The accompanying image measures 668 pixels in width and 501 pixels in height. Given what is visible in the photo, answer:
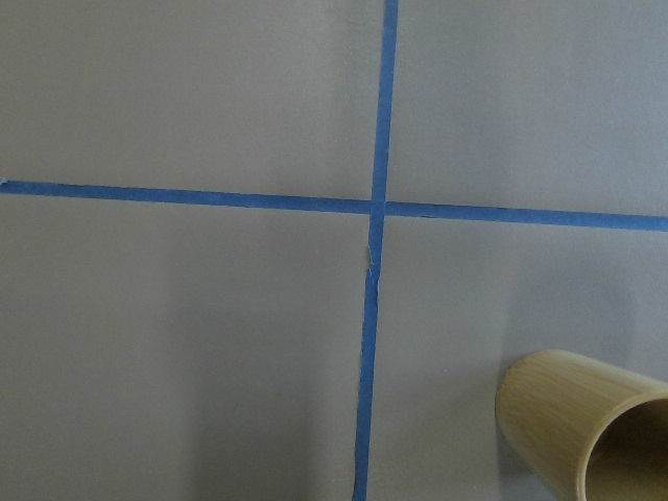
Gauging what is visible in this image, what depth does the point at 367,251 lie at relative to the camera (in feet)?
1.15

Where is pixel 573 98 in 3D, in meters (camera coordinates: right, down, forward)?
(0.172, -0.109, 0.349)

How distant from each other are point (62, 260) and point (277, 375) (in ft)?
0.60

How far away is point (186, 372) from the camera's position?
35.2cm

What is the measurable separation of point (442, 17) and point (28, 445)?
1.444 feet

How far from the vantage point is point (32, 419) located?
1.169ft

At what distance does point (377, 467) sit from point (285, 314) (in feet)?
0.41

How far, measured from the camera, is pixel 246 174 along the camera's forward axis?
0.36m

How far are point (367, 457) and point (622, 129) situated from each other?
29.7cm

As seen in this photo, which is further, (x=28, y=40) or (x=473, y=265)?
(x=28, y=40)

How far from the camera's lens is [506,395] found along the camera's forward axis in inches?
12.51

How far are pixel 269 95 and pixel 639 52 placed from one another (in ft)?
0.89

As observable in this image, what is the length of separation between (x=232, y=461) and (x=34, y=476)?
148 millimetres

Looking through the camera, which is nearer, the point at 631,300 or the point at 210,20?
the point at 631,300

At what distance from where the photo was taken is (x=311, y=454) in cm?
34.5

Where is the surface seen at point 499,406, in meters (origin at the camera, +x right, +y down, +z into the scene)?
(0.110, 0.106, 0.325)

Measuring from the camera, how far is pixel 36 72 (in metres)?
0.37

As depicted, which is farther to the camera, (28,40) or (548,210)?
(28,40)

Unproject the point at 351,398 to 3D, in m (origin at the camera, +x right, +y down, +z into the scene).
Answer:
(0.011, 0.107, 0.346)

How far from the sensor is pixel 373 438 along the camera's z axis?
34.3 cm

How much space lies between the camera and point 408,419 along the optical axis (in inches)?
13.50
